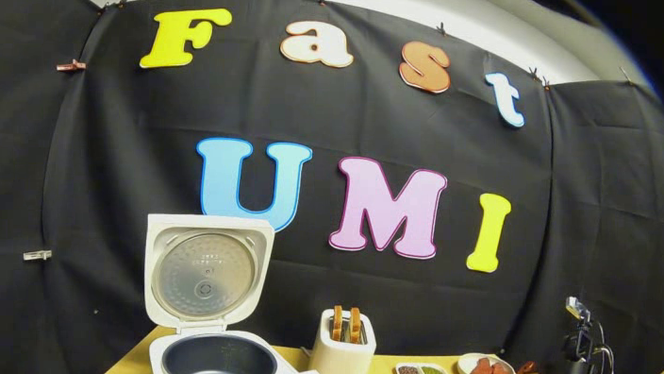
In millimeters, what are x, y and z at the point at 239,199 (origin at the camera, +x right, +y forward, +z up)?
(-262, 829, -38)

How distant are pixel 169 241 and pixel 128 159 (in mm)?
515

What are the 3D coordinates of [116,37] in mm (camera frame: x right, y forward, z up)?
(-694, 793, 705)

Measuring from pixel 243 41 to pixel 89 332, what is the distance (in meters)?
1.262

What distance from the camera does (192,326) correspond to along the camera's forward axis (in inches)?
18.88

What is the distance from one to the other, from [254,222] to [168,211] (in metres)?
0.420

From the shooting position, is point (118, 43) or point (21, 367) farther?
point (118, 43)

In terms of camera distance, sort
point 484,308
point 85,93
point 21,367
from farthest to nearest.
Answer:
point 484,308 > point 85,93 > point 21,367

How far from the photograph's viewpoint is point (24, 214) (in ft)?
1.777

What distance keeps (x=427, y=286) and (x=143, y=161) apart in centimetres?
100.0

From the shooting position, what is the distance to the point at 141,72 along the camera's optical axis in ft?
2.627

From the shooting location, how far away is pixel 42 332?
0.522 metres

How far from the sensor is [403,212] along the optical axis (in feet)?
3.026

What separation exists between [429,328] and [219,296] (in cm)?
75.1

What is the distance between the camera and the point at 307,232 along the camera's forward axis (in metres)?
0.859

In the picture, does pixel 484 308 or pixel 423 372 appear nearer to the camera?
pixel 423 372

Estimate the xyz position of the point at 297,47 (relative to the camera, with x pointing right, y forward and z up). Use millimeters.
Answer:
(-73, 925, 538)

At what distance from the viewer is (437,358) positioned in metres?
0.794

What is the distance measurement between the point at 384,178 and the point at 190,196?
581 millimetres

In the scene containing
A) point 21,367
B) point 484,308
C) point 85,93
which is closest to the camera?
point 21,367

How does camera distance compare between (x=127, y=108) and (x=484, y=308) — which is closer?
(x=127, y=108)

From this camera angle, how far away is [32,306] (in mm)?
512

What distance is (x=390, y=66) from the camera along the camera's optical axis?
97.5 cm
